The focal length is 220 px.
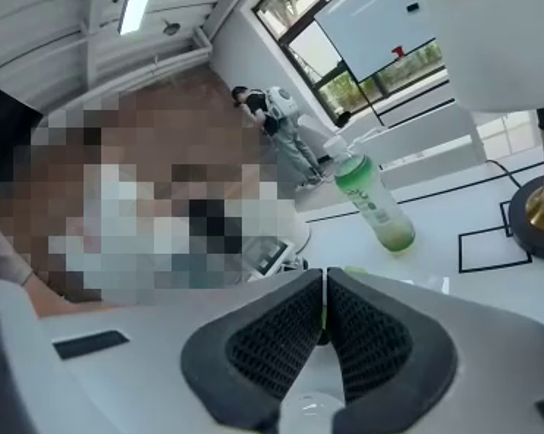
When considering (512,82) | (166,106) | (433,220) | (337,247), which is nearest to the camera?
(512,82)

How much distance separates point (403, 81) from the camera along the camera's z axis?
212.0 centimetres

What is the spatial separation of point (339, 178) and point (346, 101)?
3218 millimetres

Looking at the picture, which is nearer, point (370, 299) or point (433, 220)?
point (370, 299)

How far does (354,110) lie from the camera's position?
2906mm

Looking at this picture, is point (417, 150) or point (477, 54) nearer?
point (477, 54)

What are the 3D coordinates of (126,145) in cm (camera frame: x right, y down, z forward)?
(-185.0, -78.6, 255.0)

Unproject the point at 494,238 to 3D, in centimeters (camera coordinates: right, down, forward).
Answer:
(29.9, 4.9, 21.7)

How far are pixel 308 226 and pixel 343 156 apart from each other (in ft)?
1.114

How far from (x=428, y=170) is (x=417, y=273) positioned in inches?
16.87

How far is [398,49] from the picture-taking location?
58.67 inches

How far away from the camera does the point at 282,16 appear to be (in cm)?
235.5

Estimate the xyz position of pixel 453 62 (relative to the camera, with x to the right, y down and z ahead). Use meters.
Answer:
(0.133, -0.112, 0.102)

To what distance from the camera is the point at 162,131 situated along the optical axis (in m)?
2.826

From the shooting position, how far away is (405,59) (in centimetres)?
190.8

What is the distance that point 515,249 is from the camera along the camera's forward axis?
0.184m

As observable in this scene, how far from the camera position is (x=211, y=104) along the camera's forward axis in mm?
3288

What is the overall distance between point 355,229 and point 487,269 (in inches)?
11.32

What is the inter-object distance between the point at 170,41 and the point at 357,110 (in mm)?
3035

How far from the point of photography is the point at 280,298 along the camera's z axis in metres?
0.100

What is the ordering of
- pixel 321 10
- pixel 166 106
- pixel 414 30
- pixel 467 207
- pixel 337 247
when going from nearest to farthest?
pixel 467 207
pixel 337 247
pixel 414 30
pixel 321 10
pixel 166 106

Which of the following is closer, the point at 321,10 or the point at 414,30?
the point at 414,30

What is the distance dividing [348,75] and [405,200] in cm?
298.2
